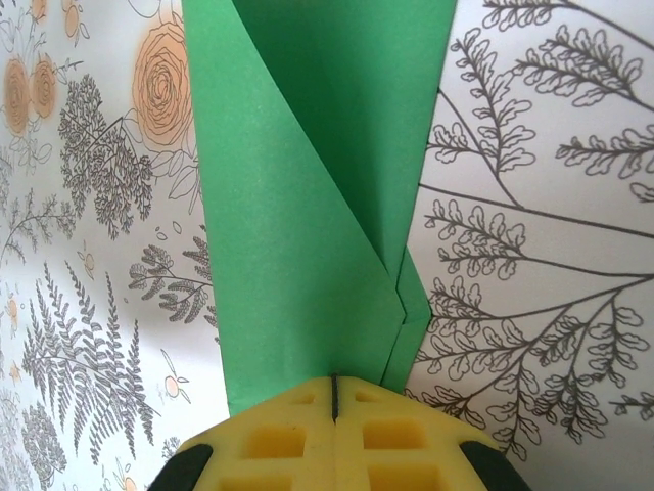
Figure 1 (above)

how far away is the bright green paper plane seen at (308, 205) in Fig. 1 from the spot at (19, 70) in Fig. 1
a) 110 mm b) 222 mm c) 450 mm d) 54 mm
b) 222 mm
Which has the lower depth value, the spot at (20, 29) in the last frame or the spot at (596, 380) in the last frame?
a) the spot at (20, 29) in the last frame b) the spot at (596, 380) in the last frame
b) the spot at (596, 380) in the last frame
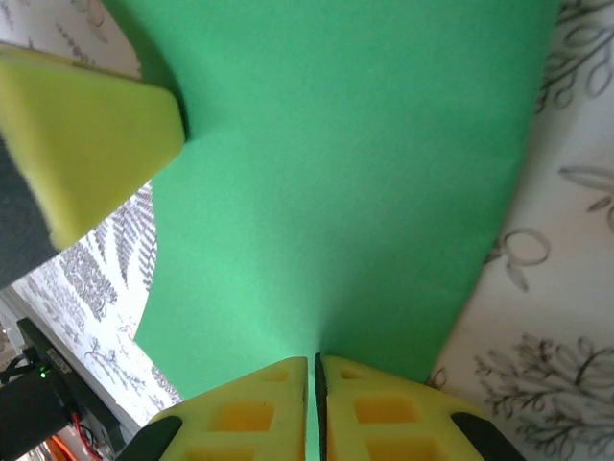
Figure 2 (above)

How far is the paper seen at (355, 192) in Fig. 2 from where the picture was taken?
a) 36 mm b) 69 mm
b) 69 mm
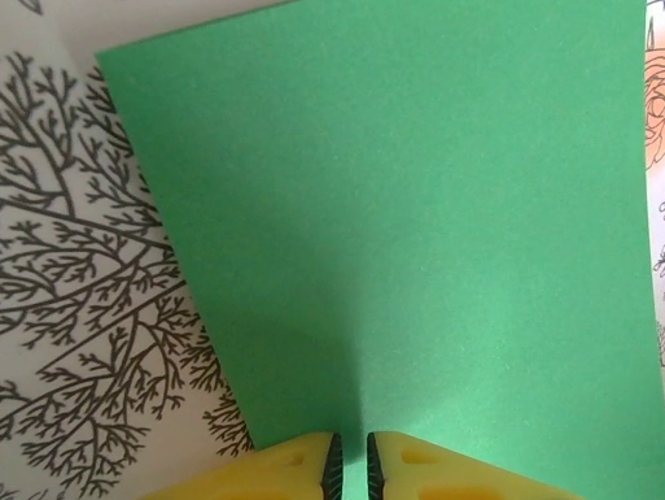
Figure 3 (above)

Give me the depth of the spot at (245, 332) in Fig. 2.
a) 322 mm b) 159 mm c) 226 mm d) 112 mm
d) 112 mm
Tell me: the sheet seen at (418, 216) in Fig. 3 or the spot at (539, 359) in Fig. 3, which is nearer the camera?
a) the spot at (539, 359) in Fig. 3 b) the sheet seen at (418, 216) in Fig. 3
b) the sheet seen at (418, 216) in Fig. 3
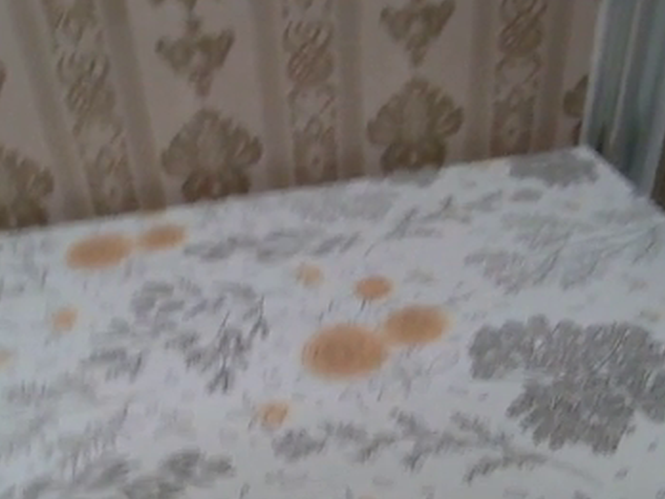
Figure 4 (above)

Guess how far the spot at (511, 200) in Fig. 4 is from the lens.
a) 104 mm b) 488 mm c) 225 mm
b) 488 mm
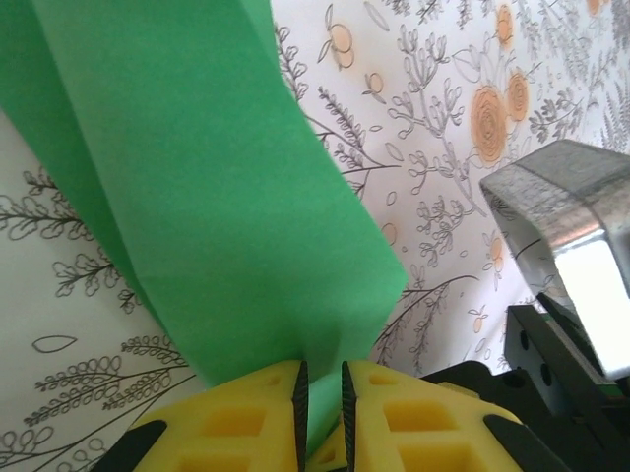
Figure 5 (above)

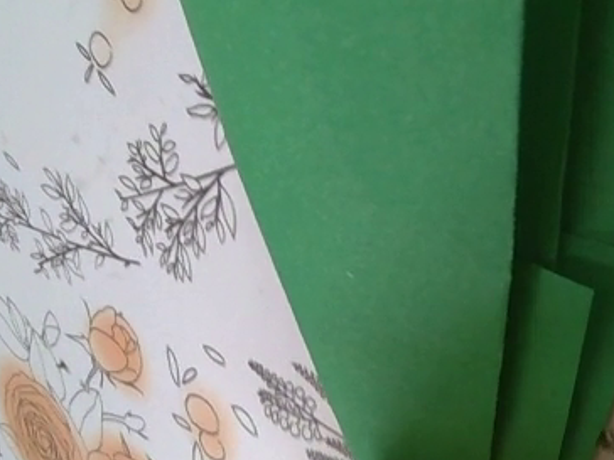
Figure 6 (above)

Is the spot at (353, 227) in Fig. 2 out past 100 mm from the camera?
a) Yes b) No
b) No
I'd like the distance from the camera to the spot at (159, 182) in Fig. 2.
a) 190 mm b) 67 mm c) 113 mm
c) 113 mm
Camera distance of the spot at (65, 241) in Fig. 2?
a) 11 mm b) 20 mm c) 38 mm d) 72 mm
d) 72 mm
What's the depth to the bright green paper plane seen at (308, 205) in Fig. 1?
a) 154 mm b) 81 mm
b) 81 mm
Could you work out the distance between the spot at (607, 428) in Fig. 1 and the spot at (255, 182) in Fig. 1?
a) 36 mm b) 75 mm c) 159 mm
b) 75 mm
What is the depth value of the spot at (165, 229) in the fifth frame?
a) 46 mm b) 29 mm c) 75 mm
c) 75 mm
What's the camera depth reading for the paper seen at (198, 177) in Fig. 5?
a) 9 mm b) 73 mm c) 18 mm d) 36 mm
b) 73 mm
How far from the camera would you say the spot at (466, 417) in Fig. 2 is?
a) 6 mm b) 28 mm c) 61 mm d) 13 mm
c) 61 mm
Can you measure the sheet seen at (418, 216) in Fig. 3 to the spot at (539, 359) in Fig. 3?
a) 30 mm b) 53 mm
b) 53 mm
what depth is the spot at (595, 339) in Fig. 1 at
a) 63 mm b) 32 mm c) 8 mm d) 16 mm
a) 63 mm
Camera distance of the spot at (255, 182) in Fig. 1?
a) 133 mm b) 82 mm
b) 82 mm
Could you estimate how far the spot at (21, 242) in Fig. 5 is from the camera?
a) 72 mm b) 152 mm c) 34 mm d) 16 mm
a) 72 mm
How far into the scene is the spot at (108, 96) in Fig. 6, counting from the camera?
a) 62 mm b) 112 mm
b) 112 mm
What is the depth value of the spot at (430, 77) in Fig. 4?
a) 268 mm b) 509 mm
b) 509 mm
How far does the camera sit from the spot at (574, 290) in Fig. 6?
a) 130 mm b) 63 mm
b) 63 mm
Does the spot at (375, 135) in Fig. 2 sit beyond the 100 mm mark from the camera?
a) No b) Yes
a) No
